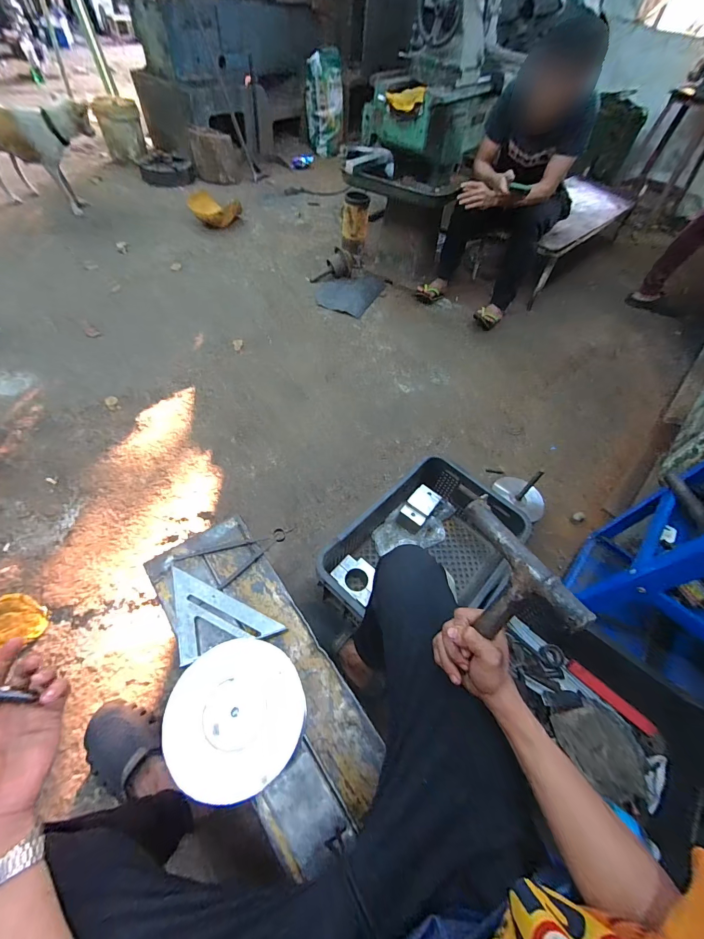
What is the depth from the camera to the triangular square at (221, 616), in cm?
65.3
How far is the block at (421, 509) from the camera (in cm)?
109.6
